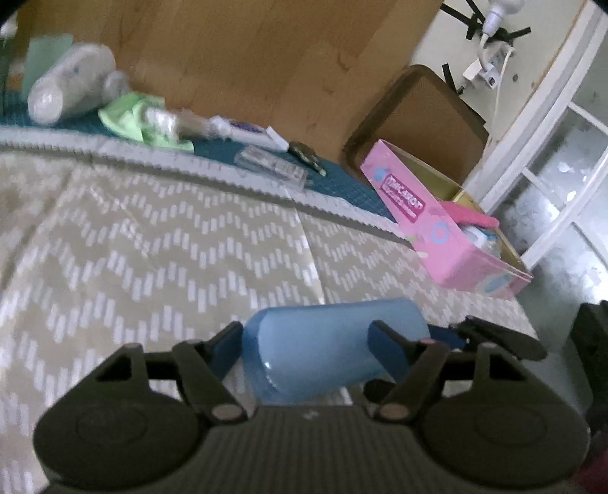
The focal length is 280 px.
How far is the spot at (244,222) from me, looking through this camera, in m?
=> Roughly 0.228 m
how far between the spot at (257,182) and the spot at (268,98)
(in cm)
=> Roughly 23.7 cm
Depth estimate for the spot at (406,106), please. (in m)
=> Roughly 0.466 m
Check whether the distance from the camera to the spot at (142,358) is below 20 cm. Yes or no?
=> Yes
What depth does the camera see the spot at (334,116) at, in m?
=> Roughly 0.473 m
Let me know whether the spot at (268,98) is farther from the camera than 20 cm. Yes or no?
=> Yes
